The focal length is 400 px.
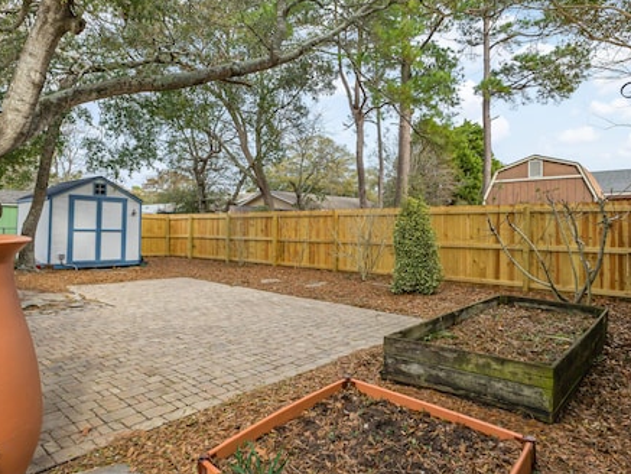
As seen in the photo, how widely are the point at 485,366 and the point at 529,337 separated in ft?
3.53

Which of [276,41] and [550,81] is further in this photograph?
[550,81]

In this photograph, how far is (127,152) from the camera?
1287cm

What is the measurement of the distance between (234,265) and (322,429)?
10558 millimetres

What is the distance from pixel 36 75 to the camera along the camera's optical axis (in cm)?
547

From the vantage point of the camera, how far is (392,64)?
458 inches

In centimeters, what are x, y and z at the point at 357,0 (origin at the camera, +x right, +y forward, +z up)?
(93, 882, 525)

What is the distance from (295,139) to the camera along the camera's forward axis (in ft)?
57.8

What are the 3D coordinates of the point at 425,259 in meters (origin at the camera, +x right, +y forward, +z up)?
(1.87, 6.84, -0.37)

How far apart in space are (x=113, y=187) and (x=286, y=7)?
745cm

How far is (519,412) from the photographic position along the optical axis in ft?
8.45

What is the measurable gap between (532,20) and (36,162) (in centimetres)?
1419

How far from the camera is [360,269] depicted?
894cm

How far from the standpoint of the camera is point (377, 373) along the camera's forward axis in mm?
3308

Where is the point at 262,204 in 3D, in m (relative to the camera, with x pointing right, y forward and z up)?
(-3.90, 29.22, 2.40)

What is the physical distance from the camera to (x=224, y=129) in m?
17.1

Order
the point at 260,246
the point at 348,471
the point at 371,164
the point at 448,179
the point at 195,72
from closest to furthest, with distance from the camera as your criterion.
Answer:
1. the point at 348,471
2. the point at 195,72
3. the point at 260,246
4. the point at 448,179
5. the point at 371,164

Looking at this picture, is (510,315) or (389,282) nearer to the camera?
(510,315)

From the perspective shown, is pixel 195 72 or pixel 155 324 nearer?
pixel 155 324

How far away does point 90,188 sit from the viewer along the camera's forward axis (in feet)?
37.4

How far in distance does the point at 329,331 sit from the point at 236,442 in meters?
2.90

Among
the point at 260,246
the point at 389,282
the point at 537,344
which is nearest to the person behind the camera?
the point at 537,344

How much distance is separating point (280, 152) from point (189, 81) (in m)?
9.79
